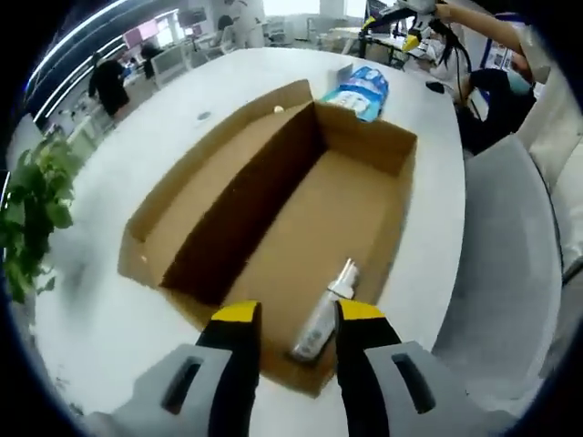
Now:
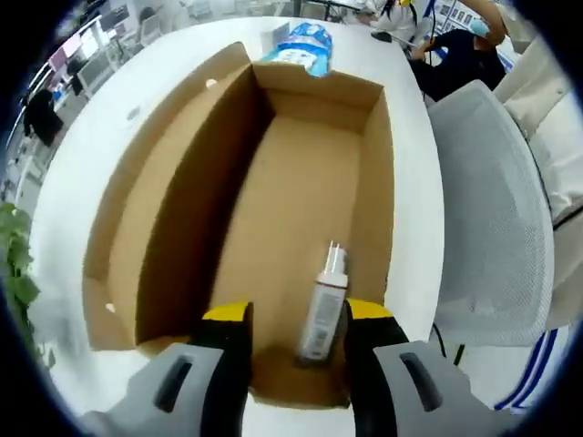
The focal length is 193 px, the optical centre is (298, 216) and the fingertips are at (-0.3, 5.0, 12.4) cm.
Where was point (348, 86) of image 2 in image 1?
[390, 134]
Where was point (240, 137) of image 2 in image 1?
[294, 160]
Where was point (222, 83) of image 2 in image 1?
[287, 112]
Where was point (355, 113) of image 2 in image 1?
[393, 157]
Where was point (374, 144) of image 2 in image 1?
[402, 186]
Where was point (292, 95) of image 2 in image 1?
[344, 134]
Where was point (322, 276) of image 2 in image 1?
[333, 285]
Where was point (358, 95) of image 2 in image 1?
[398, 142]
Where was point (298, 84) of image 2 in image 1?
[349, 125]
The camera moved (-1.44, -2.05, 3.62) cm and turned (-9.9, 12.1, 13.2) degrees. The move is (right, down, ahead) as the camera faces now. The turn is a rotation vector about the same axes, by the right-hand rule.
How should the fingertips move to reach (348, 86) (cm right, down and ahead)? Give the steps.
Same point in image 1: (390, 134)
Lens distortion: too large to triangulate
Depth by eye: about 17.4 cm
Right of the camera: about 5.5 cm
Down from the camera: about -14.5 cm
Offset = (right, down, depth) - fingertips = (5.5, -14.5, 17.4) - (-0.3, 5.0, 12.4) = (5.8, -19.5, 5.0) cm
Between the fingers? no
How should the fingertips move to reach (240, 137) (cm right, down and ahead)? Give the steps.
Same point in image 1: (294, 160)
Lens distortion: too large to triangulate
Depth by eye: about 19.6 cm
Right of the camera: about -6.6 cm
Down from the camera: about -9.0 cm
Offset = (right, down, depth) - fingertips = (-6.6, -9.0, 19.6) - (-0.3, 5.0, 12.4) = (-6.3, -14.0, 7.2) cm
Between the fingers? no
